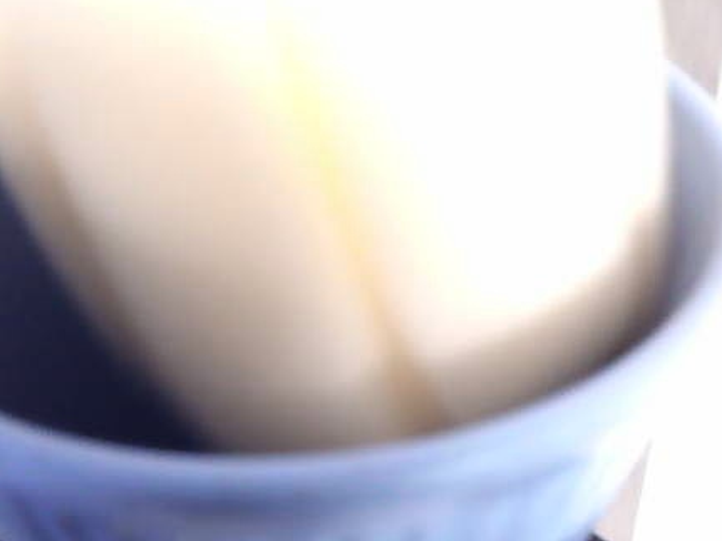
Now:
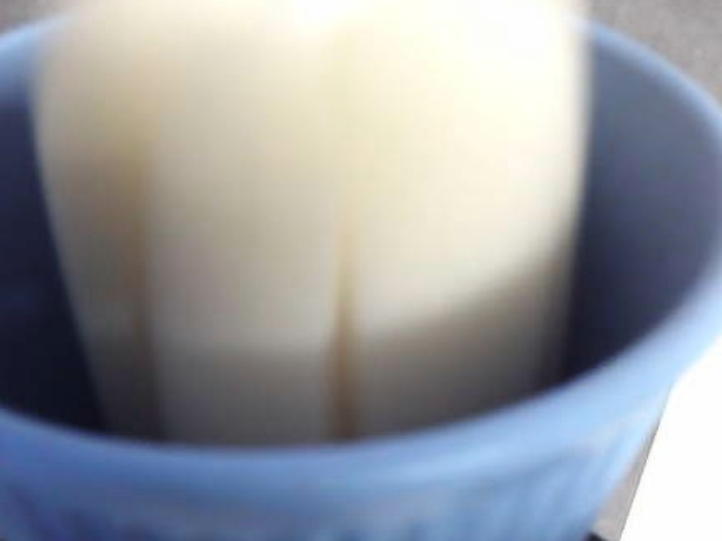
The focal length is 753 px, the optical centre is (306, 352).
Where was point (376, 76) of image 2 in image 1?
out of view
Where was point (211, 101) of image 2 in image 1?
out of view
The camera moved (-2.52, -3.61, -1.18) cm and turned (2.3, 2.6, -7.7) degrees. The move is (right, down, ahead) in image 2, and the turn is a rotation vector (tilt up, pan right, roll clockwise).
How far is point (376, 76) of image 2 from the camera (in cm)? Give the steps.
Match in image 1: out of view, so can't triangulate
Depth by eye ≈ 10.8 cm
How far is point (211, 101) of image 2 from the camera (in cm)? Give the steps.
Match in image 1: out of view, so can't triangulate
Depth by eye ≈ 10.6 cm
